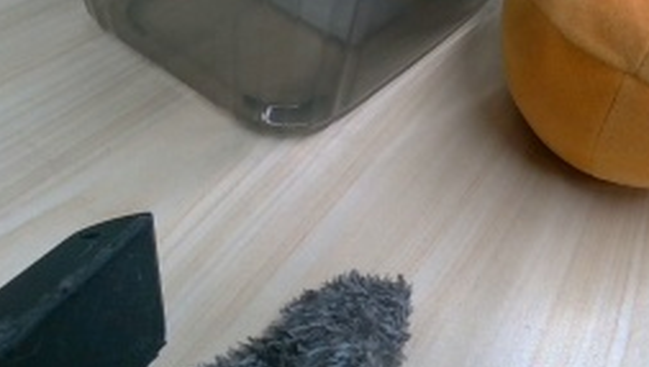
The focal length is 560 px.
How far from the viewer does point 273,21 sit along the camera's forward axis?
18.1 centimetres

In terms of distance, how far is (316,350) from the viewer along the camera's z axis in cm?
12.7

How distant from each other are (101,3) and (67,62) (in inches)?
1.08

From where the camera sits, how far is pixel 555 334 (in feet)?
0.571

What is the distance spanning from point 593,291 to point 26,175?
0.649ft

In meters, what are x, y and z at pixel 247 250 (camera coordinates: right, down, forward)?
(-0.025, 0.022, 0.184)

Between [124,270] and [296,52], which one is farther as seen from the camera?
[296,52]

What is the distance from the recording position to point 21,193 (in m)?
0.189

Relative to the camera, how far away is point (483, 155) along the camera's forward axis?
0.227 m

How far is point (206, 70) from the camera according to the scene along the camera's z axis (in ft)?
0.710

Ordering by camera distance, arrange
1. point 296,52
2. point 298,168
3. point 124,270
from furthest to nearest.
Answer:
point 298,168 → point 296,52 → point 124,270

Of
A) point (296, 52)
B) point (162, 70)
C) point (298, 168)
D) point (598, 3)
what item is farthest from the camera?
point (162, 70)

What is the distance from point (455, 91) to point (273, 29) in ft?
0.339

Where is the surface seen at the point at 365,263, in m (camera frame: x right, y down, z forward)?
(0.014, 0.027, 0.185)

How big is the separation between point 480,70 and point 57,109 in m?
0.184

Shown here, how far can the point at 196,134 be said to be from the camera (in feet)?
0.707

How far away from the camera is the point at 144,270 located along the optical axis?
85 mm

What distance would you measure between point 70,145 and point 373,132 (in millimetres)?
112

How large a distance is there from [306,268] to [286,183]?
0.120 ft

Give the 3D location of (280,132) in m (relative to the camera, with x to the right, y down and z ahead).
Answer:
(-0.017, -0.020, 0.221)

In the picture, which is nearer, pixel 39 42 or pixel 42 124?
pixel 42 124

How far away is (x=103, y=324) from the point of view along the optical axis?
7.7 centimetres

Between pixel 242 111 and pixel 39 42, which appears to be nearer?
pixel 242 111
